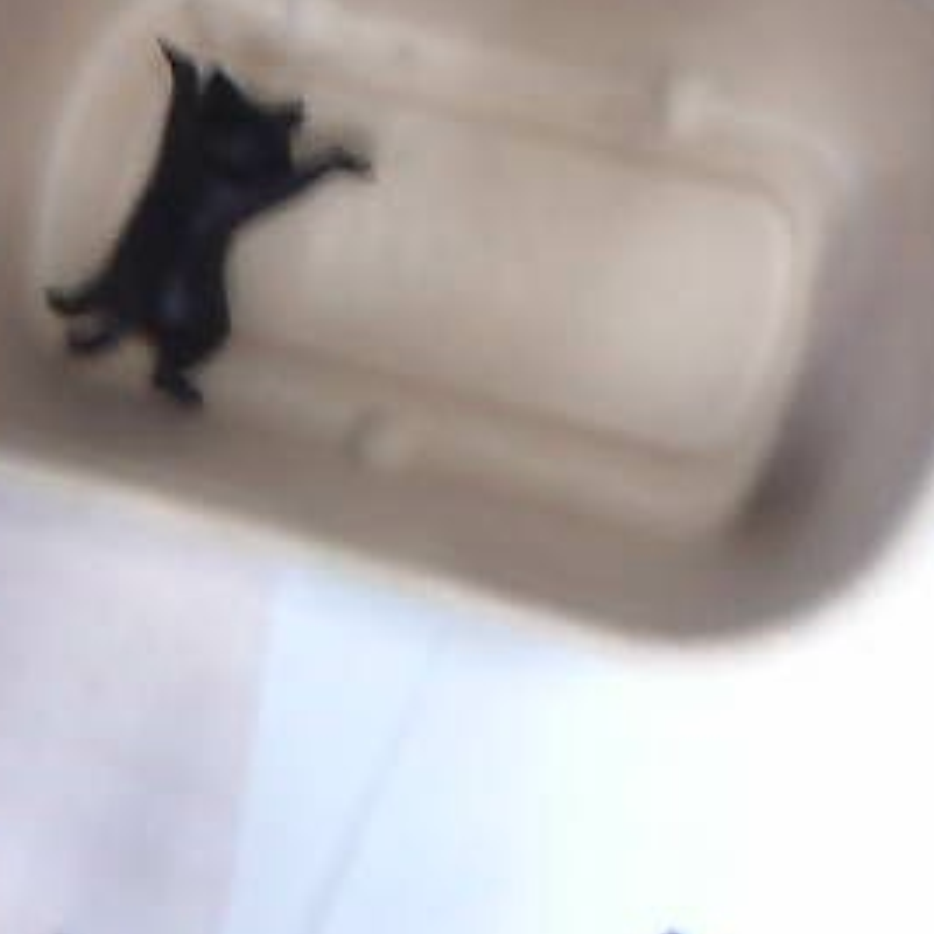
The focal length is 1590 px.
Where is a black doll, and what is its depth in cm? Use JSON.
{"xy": [225, 169], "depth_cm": 27.7}
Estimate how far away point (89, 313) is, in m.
0.288
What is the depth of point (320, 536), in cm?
24.0
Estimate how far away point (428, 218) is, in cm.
28.7
